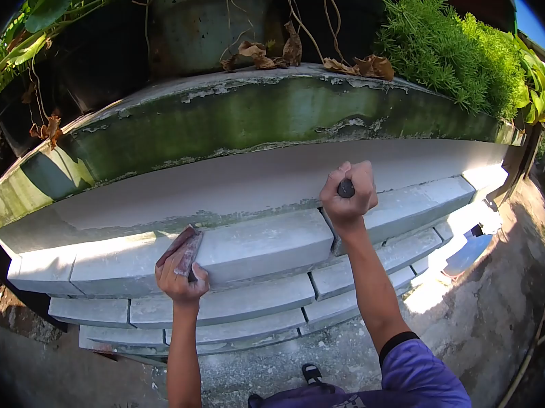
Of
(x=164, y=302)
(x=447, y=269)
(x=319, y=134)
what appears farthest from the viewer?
(x=447, y=269)

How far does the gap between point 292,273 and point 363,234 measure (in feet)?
1.052

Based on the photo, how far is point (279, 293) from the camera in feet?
1.858

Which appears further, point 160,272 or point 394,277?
point 394,277

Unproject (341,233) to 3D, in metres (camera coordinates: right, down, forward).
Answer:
(0.111, 0.048, 0.323)

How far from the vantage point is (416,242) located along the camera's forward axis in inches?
26.23

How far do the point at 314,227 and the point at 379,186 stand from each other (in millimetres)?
210

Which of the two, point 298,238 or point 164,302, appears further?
point 164,302

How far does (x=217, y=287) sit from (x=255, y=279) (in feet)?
0.381

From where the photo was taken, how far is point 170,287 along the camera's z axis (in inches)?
11.66

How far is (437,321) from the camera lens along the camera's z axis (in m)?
1.158

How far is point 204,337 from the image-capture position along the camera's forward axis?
67.4 centimetres

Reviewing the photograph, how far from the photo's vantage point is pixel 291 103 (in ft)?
0.607

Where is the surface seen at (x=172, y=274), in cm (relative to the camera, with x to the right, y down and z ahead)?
(-17.1, 12.0, 31.2)

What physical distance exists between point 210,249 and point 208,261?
27 millimetres

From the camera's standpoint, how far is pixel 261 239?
1.235 feet

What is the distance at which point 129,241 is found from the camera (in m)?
0.366

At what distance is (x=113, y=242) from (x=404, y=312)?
1978 mm

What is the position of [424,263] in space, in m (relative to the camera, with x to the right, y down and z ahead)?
(0.818, 0.320, 0.871)

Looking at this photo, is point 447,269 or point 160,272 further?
point 447,269

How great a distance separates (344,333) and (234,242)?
141.7cm

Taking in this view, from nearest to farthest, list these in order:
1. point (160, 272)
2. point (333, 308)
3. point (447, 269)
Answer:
point (160, 272), point (333, 308), point (447, 269)

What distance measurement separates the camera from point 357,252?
32.2cm
